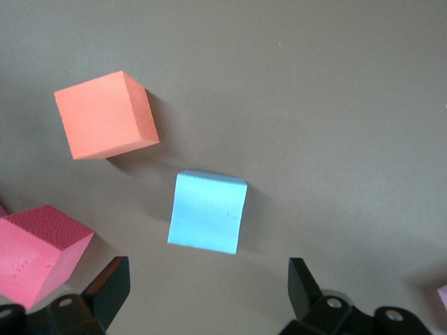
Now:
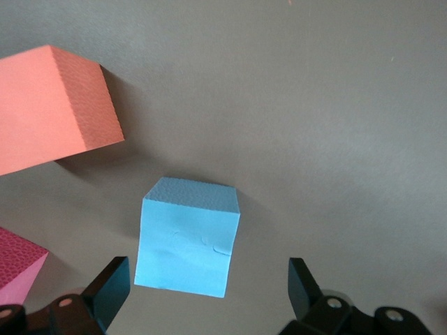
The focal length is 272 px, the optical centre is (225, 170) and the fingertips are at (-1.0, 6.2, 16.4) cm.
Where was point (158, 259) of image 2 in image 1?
[187, 221]
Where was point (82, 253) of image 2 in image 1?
[121, 234]
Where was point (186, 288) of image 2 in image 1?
[207, 245]
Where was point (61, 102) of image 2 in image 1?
[126, 107]
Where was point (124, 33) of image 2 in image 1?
[163, 67]
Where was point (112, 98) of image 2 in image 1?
[152, 112]
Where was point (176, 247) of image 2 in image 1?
[200, 212]
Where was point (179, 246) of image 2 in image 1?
[202, 211]
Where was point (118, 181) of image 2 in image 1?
[153, 174]
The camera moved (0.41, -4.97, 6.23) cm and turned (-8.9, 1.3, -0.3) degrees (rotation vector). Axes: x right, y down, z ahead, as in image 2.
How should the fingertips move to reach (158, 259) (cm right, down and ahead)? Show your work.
Same point in image 1: (187, 221)
Lens distortion: small
Corrected for the turn = (187, 221) rotated by (8.9, -1.3, 0.3) degrees = (181, 178)
Disparity in y = 178 − 259 = -81 px
Pixels from centre = 178 − 170 = 8 px
Depth = (focal length × move down − pixels from centre × move ahead) ÷ disparity = (272 × (-4.97) − 8 × 6.23) ÷ (-81) = (-1351.84 − 49.84) ÷ (-81) = -1401.68 ÷ (-81) = 17.3 cm
Right of the camera = (x − centre x) × depth ÷ focal length = (158 − 225) × 17.3 ÷ 272 = -4.3 cm
Down from the camera = (y − centre y) × depth ÷ focal length = (259 − 170) × 17.3 ÷ 272 = 5.7 cm
From the fingertips = (right, down, depth) − fingertips = (-4.3, 5.7, 17.3) − (-1.0, 6.2, 16.4) = (-3.3, -0.5, 0.9) cm
Would the fingertips close on that exact spot? maybe
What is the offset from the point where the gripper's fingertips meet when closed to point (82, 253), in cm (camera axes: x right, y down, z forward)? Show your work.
Same point in image 1: (121, 234)
Lens distortion: small
Corrected for the turn = (121, 234) rotated by (8.9, -1.3, 0.3) degrees = (116, 190)
Disparity in y = 190 − 253 = -63 px
Pixels from centre = 190 − 170 = 20 px
Depth = (focal length × move down − pixels from centre × move ahead) ÷ disparity = (272 × (-4.97) − 20 × 6.23) ÷ (-63) = (-1351.84 − 124.6) ÷ (-63) = -1476.44 ÷ (-63) = 23.4 cm
Right of the camera ≈ -12.4 cm
Down from the camera ≈ 7.3 cm
From the fingertips = (right, down, depth) − fingertips = (-12.4, 7.3, 23.4) − (-1.0, 6.2, 16.4) = (-11.4, 1.1, 7.0) cm
Would the fingertips close on that exact spot? no
